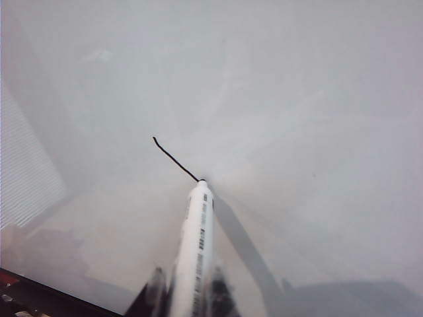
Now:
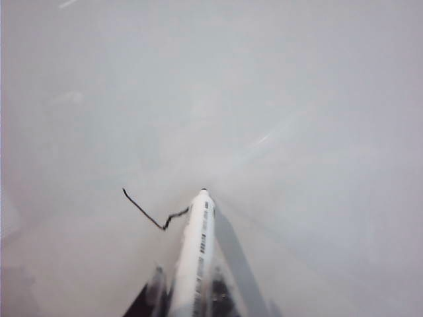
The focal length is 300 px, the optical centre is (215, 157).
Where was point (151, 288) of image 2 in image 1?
on the gripper
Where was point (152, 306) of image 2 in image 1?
on the gripper
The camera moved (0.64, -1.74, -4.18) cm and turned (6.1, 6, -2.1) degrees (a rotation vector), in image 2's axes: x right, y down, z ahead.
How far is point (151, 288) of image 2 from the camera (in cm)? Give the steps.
In image 1: it moves with the camera, so can't triangulate
Depth ≈ 8.6 cm
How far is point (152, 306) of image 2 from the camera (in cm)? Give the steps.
In image 1: it moves with the camera, so can't triangulate
Depth ≈ 8.0 cm
